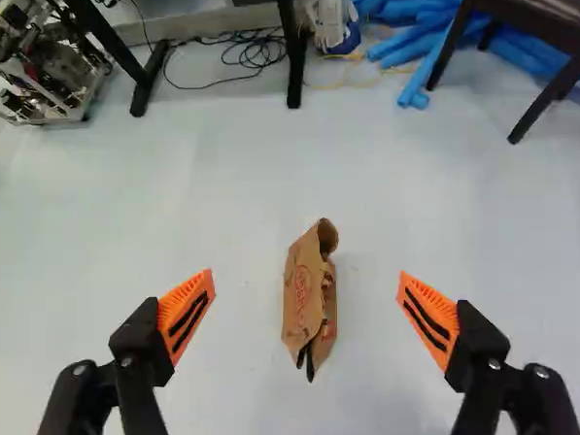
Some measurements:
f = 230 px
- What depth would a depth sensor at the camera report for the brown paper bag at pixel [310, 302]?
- about 60.2 centimetres
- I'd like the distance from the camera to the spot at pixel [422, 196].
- about 91.7 centimetres
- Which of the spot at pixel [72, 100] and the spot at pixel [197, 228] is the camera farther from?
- the spot at pixel [72, 100]
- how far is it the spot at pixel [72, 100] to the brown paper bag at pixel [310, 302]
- about 162.6 centimetres
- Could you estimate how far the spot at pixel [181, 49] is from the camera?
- about 149.6 centimetres
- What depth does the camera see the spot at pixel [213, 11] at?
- about 135.2 centimetres
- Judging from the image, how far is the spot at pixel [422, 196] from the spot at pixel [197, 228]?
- about 95.6 centimetres
